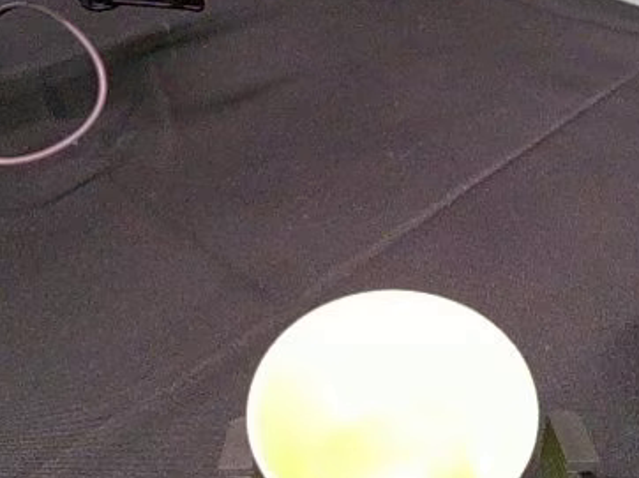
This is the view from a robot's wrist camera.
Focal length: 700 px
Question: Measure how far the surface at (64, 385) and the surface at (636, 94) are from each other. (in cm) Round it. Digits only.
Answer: 33

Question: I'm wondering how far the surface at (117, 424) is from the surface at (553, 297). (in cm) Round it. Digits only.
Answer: 17

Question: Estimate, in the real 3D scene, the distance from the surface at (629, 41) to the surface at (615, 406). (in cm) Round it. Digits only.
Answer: 28

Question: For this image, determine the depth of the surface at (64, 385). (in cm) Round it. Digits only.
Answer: 27

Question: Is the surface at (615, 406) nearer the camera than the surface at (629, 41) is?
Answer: yes

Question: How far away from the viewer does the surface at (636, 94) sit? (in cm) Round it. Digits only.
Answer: 38

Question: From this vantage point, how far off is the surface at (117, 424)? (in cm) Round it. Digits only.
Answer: 26

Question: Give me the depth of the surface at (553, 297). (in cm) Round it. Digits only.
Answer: 28

